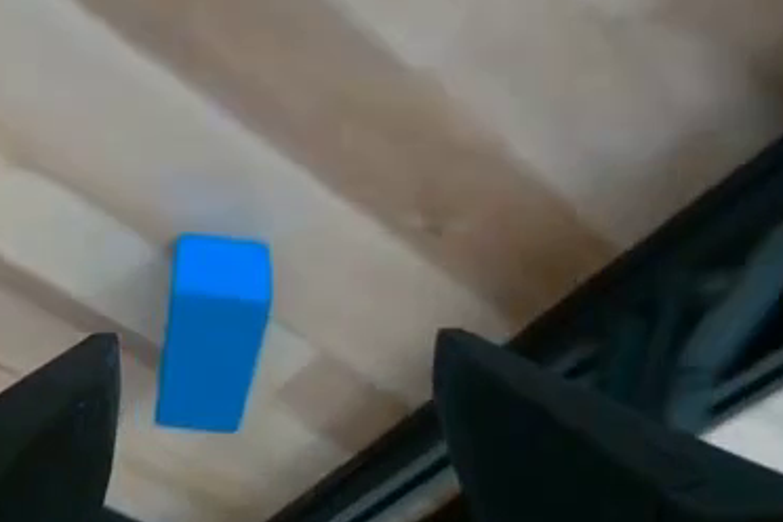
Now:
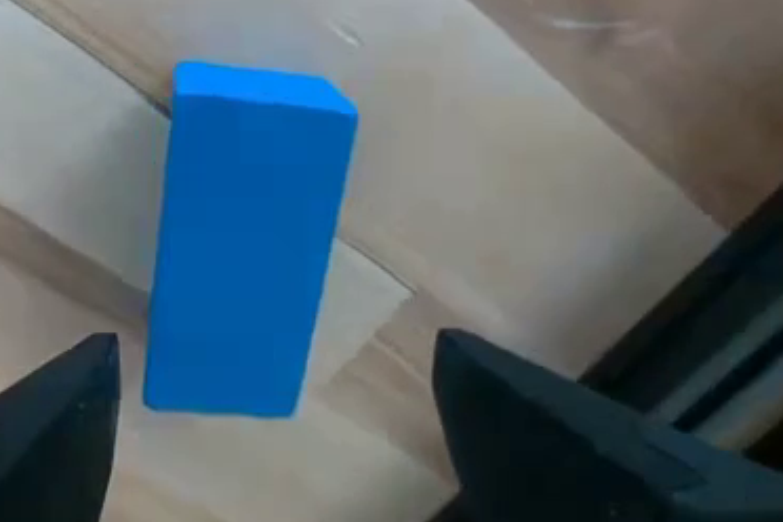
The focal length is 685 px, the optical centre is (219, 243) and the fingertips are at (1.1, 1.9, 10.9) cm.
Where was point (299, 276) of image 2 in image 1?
[242, 358]
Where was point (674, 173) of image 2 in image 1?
[483, 296]
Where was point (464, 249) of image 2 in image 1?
[349, 331]
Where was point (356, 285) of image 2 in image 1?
[284, 349]
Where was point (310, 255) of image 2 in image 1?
[248, 347]
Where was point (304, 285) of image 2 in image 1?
[244, 362]
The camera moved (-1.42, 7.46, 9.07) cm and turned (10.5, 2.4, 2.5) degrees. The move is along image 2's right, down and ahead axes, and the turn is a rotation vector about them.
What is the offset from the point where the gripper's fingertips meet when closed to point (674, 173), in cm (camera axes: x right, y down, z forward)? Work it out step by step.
In image 1: (483, 296)
Lens distortion: small
With the camera's turn undone = (483, 296) rotated by (-10.5, -2.4, -2.5) degrees = (463, 412)
Disparity in y = 412 − 173 = 239 px
Pixels from centre = 412 − 243 = 169 px
Depth = (focal length × move down − pixels from centre × move ahead) ÷ disparity = (685 × 7.46 − 169 × 9.07) ÷ 239 = (5110.1 − 1532.83) ÷ 239 = 3577.27 ÷ 239 = 15.0 cm
Right of the camera = (x − centre x) × depth ÷ focal length = (674 − 219) × 15.0 ÷ 685 = 10.0 cm
Down from the camera = (y − centre y) × depth ÷ focal length = (173 − 243) × 15.0 ÷ 685 = -1.5 cm
From the fingertips = (right, down, depth) − fingertips = (10.0, -1.5, 15.0) − (1.1, 1.9, 10.9) = (8.9, -3.4, 4.1) cm
Between the fingers? no
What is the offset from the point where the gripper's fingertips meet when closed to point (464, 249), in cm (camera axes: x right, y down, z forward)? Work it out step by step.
In image 1: (349, 331)
Lens distortion: small
With the camera's turn undone = (349, 331) rotated by (-10.5, -2.4, -2.5) degrees = (331, 457)
Disparity in y = 457 − 249 = 208 px
Pixels from centre = 457 − 243 = 214 px
Depth = (focal length × move down − pixels from centre × move ahead) ÷ disparity = (685 × 7.46 − 214 × 9.07) ÷ 208 = (5110.1 − 1940.98) ÷ 208 = 3169.12 ÷ 208 = 15.2 cm
Right of the camera = (x − centre x) × depth ÷ focal length = (464 − 219) × 15.2 ÷ 685 = 5.4 cm
Down from the camera = (y − centre y) × depth ÷ focal length = (249 − 243) × 15.2 ÷ 685 = 0.1 cm
From the fingertips = (right, down, depth) − fingertips = (5.4, 0.1, 15.2) − (1.1, 1.9, 10.9) = (4.3, -1.8, 4.3) cm
Between the fingers? no
